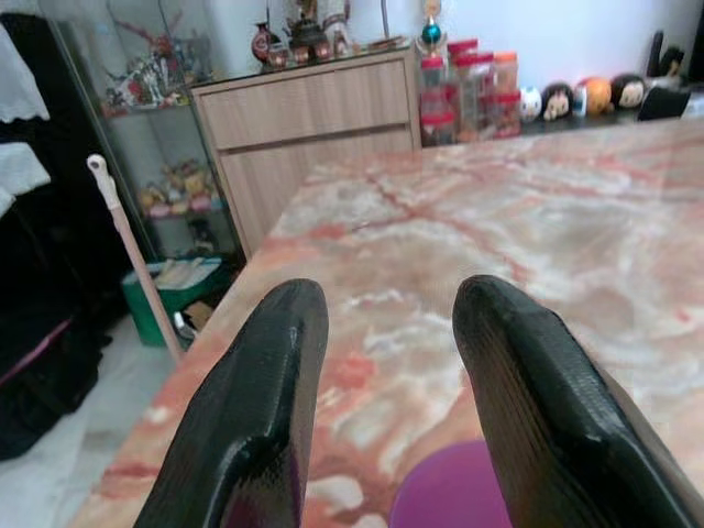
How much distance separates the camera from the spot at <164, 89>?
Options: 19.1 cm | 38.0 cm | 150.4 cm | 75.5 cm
150.4 cm

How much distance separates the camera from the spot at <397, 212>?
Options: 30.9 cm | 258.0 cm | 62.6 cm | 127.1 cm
62.6 cm

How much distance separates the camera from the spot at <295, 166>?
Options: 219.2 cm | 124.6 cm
124.6 cm

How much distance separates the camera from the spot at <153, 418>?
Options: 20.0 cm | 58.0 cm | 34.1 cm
34.1 cm

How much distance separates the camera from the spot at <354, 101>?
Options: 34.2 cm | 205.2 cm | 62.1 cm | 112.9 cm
112.9 cm

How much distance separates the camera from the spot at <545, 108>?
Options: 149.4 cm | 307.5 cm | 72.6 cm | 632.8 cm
149.4 cm

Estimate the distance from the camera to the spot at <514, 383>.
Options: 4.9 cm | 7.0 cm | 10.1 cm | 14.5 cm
7.0 cm

